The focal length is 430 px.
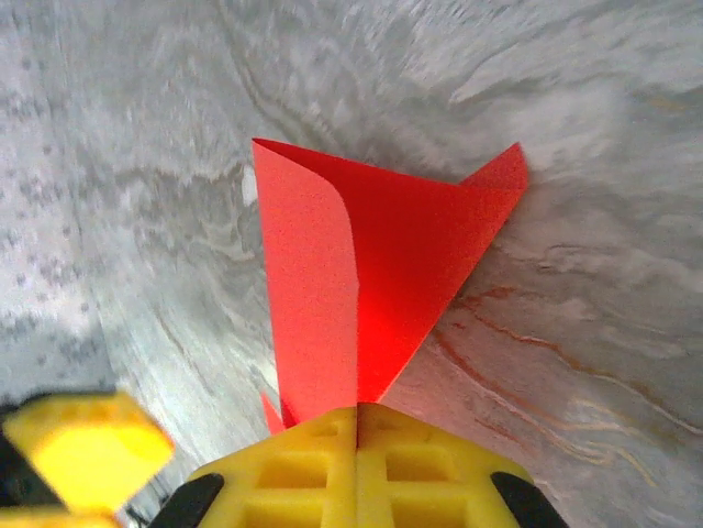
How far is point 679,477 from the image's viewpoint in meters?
0.083

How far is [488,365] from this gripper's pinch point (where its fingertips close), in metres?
0.040

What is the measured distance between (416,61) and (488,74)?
22mm

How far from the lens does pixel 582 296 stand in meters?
0.090

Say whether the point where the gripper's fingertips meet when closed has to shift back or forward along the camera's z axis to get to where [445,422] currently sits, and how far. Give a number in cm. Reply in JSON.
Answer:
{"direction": "forward", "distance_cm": 3.5}

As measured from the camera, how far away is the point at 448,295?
4.39 inches

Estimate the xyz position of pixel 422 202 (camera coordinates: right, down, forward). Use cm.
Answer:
(1.7, -1.5, 10.4)

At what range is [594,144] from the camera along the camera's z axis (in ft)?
0.269

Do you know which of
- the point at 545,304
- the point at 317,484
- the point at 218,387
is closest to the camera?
the point at 317,484

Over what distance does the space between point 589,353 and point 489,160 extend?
4.8cm

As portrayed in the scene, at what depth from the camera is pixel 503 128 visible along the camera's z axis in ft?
0.313

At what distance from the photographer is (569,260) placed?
9.0 centimetres

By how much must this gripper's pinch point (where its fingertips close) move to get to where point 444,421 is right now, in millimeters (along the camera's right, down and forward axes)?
(26, 12, 35)

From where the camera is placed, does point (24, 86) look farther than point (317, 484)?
Yes

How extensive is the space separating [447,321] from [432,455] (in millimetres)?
53

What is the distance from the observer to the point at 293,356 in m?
0.174

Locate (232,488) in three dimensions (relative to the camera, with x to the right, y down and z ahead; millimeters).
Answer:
(-17, 32, 61)

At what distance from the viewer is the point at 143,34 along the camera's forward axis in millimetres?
252

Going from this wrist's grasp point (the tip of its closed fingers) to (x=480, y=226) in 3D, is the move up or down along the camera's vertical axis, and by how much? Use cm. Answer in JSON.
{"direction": "up", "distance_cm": 4.4}

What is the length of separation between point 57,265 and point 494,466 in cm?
70.5

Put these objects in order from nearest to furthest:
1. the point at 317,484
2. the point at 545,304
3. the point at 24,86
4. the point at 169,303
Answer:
the point at 317,484
the point at 545,304
the point at 169,303
the point at 24,86

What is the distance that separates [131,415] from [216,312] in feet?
0.300

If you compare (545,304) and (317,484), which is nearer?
(317,484)

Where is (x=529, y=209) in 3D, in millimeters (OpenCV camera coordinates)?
(39, -12, 95)

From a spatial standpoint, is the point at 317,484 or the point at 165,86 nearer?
the point at 317,484

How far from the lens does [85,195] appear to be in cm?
50.3

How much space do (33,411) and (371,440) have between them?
6.48 inches
